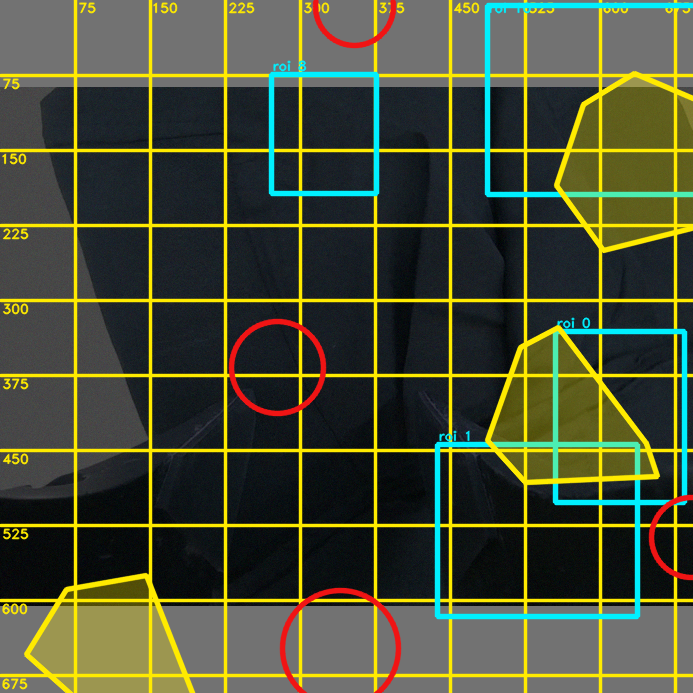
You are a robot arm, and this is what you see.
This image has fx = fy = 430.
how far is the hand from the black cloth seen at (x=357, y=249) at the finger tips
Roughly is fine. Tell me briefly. From the end effector fingertips to the black cloth seen at (x=357, y=249) it is 6 cm.
